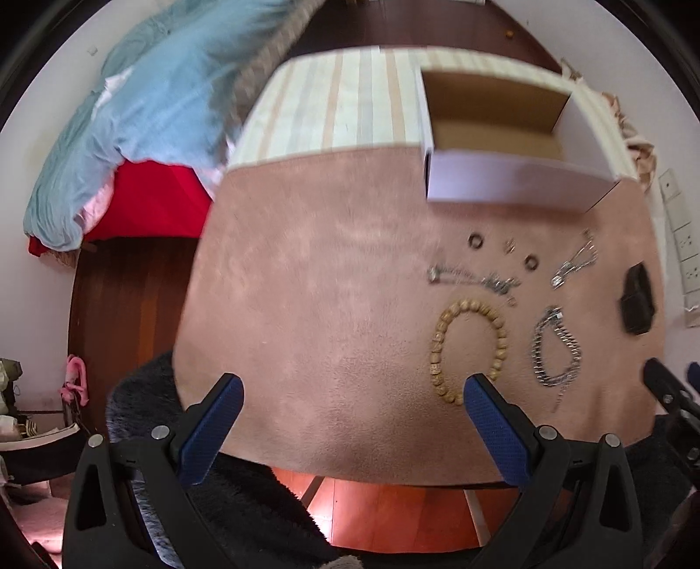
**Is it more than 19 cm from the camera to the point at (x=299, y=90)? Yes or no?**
yes

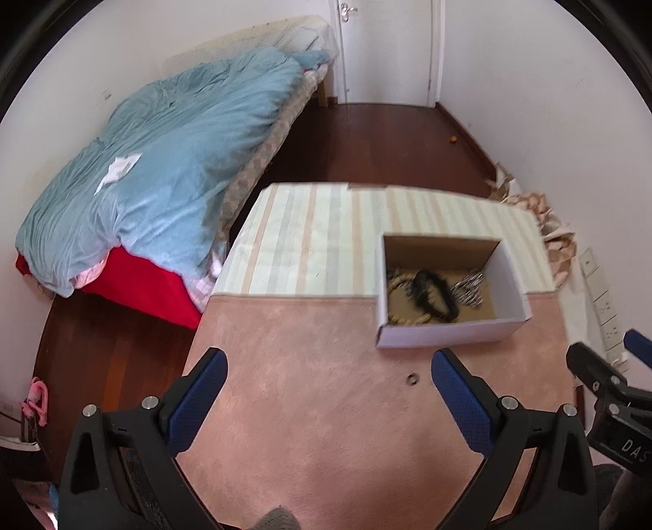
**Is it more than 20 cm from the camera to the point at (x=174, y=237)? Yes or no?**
yes

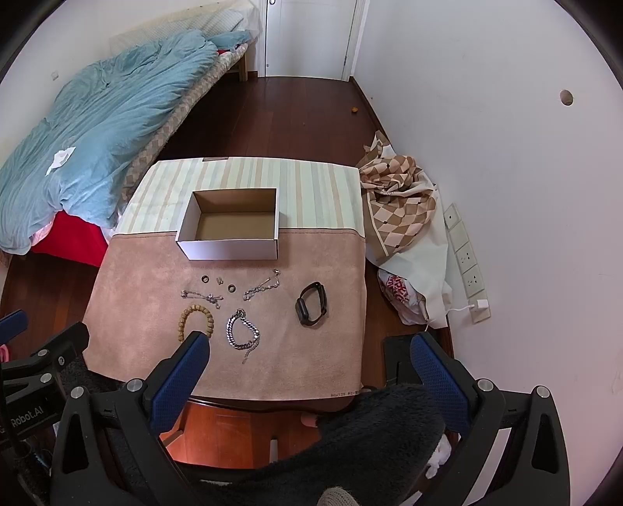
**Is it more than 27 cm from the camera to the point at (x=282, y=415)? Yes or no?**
yes

